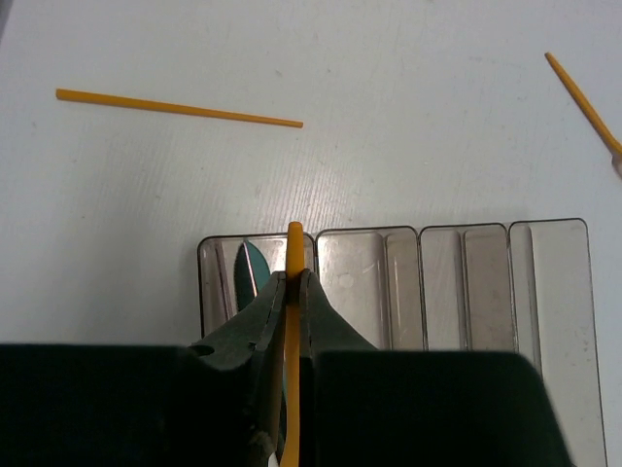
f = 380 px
> In terms of distance to the camera, which is greater: the surface at (129,202) or the surface at (418,94)?
[A] the surface at (418,94)
[B] the surface at (129,202)
[A] the surface at (418,94)
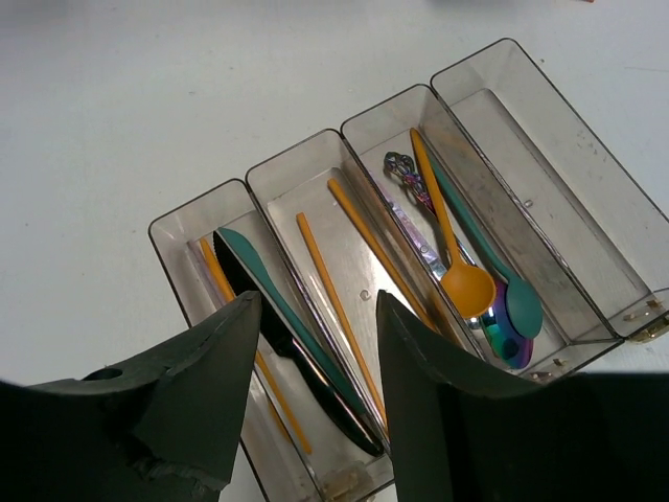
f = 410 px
> In terms of distance to the camera, which is greater: the surface at (374,410) or the surface at (125,86)?
[A] the surface at (374,410)
[B] the surface at (125,86)
[B] the surface at (125,86)
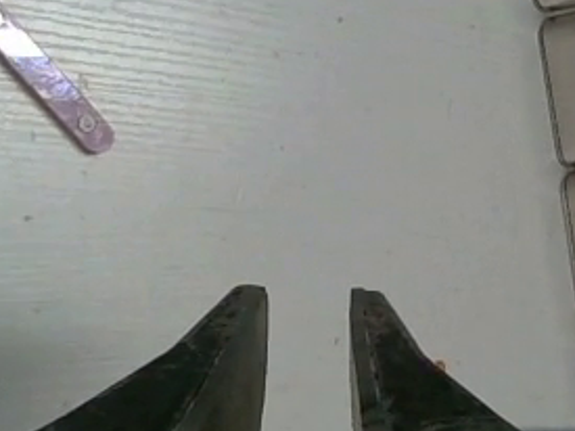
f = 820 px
> In terms of distance to the camera, which is greater: the surface at (534,358) or the surface at (15,239)?
[A] the surface at (534,358)
[B] the surface at (15,239)
[A] the surface at (534,358)
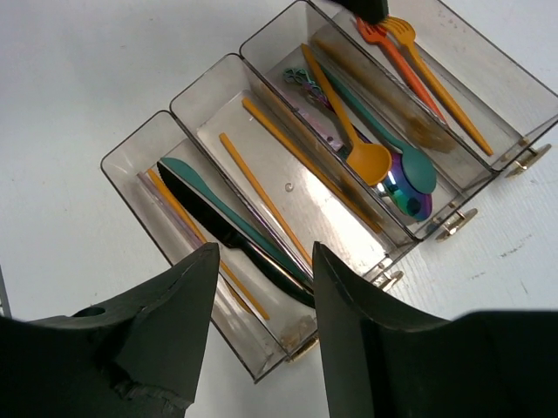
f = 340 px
> In terms of distance to the camera, which is greater: the surface at (149,330) or the surface at (249,123)?
[A] the surface at (249,123)
[B] the surface at (149,330)
[A] the surface at (249,123)
